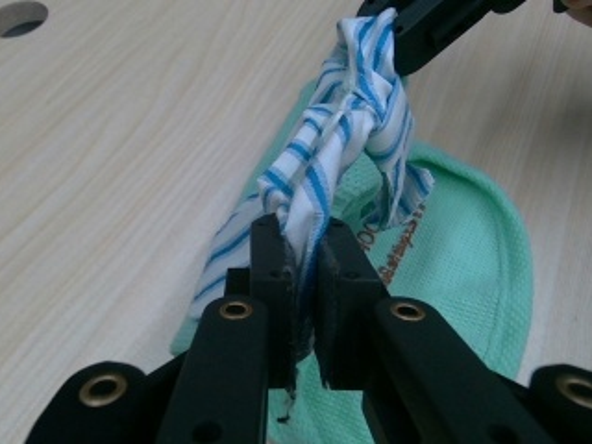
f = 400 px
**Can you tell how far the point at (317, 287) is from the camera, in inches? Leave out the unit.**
3.7

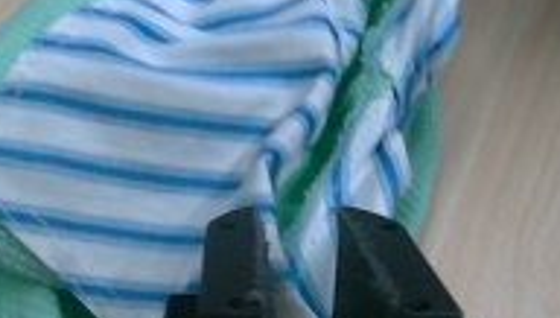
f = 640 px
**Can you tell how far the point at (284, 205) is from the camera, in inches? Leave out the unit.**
5.2

